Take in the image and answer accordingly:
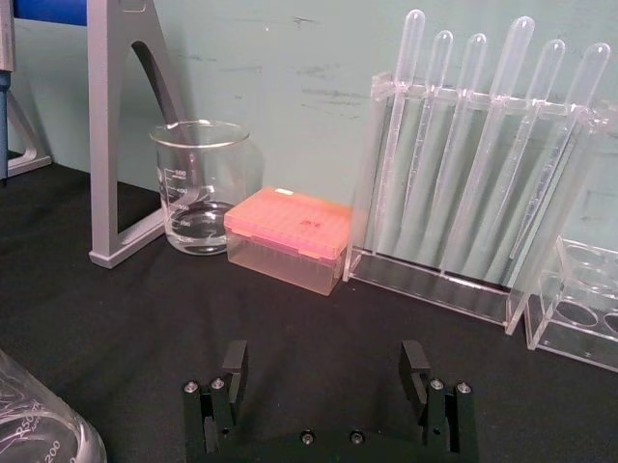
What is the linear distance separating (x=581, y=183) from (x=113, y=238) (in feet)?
1.271

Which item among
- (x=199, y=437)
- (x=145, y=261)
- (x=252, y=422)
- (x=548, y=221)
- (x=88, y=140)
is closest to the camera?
(x=199, y=437)

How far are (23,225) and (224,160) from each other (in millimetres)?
251

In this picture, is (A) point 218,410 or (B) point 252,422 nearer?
(A) point 218,410

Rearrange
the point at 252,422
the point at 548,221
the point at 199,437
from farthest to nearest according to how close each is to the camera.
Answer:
the point at 548,221
the point at 252,422
the point at 199,437

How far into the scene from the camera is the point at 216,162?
344 millimetres

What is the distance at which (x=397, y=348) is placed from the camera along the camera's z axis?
0.298 metres

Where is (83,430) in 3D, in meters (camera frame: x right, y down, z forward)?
(-0.117, 0.105, 0.197)

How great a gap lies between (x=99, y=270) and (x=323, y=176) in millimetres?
238

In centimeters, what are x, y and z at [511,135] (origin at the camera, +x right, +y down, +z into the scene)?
(17.1, -8.0, 31.5)

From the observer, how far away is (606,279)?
30.0 cm

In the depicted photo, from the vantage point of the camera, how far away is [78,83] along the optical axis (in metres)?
0.489

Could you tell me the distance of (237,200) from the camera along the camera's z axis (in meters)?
0.382

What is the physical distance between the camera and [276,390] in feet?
0.847

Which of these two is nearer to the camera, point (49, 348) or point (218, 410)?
point (218, 410)

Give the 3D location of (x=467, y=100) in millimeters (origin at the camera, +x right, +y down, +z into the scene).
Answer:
(124, -101, 292)

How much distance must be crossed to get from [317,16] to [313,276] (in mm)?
232

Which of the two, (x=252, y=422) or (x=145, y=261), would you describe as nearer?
(x=252, y=422)

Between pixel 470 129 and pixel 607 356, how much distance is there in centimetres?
21.1

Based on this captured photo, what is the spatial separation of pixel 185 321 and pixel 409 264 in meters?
0.231

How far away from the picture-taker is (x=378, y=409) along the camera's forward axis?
25.0 centimetres

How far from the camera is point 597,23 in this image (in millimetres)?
263

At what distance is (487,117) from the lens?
12.29 inches
